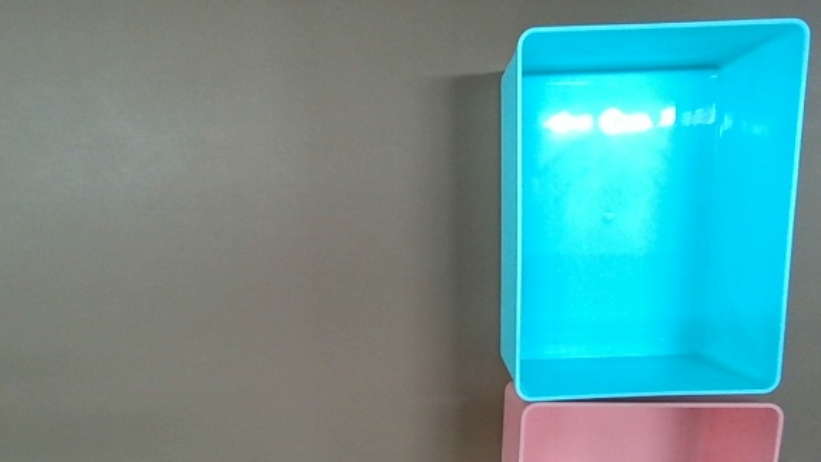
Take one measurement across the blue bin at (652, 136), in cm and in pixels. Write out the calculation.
True span ~ 31.6 cm
Edges: (655, 24), (655, 394)
Apparent span = 394 - 24 = 370 px
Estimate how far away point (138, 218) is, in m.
0.572
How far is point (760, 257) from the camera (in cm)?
49.8
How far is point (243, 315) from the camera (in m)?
0.587
